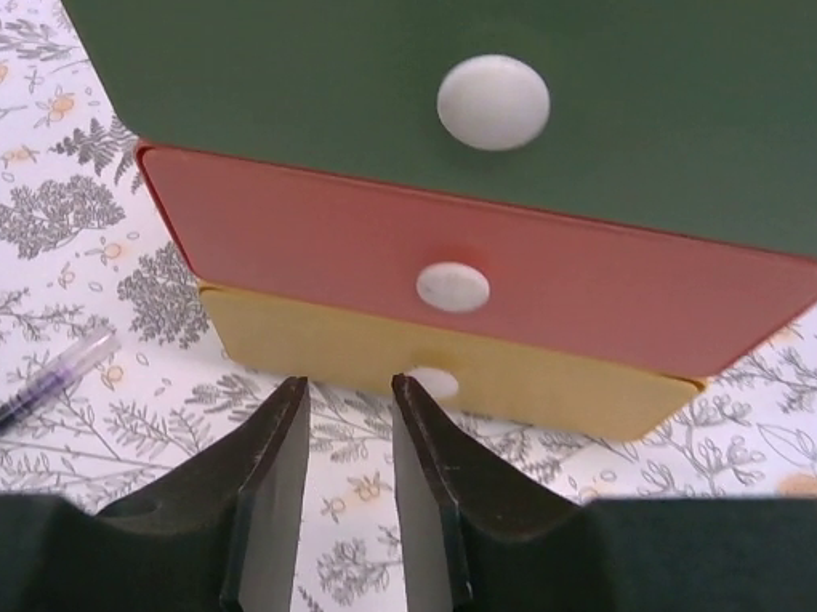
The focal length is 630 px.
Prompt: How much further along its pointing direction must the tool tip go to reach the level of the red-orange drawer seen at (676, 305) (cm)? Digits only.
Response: 3.7

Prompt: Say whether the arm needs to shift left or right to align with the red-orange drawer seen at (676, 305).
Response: right

